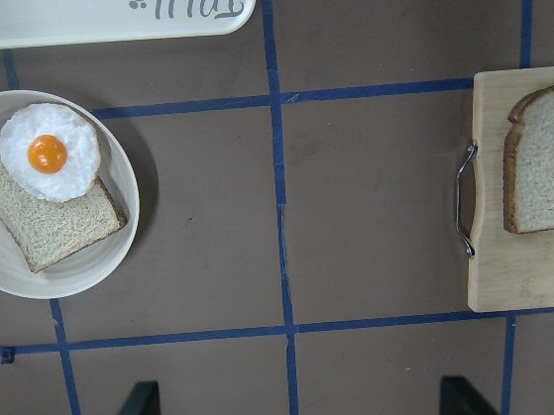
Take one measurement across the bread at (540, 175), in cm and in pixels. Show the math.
Real size ≈ 13.0 cm
Edges: (540, 89), (540, 230)
Apparent size = 230 − 89 = 141 px
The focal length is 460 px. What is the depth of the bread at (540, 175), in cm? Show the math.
Depth = focal length × real size ÷ apparent size = 460 × 13.0 ÷ 141 = 42.4 cm
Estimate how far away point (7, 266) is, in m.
0.461
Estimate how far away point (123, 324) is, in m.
0.490
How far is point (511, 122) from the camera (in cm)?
42.6
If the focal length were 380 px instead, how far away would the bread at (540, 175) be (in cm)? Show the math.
Depth = focal length × real size ÷ apparent size = 380 × 13.0 ÷ 141 = 35.0 cm
